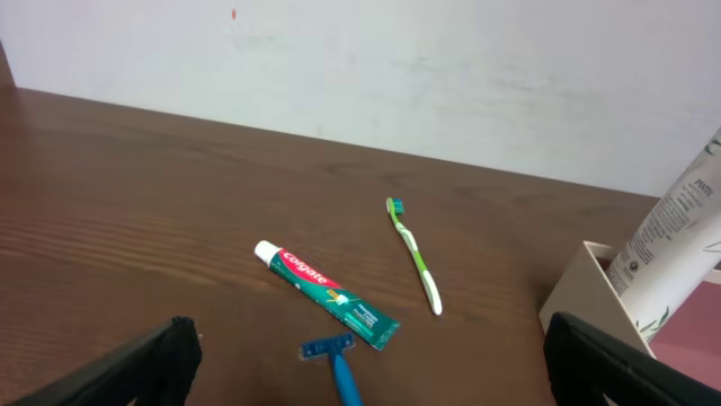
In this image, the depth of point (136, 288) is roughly thirty centimetres.
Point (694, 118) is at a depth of fifty-seven centimetres.
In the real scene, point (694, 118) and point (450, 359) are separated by fifty-eight centimetres, point to point.
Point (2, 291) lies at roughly twenty-eight centimetres from the camera.
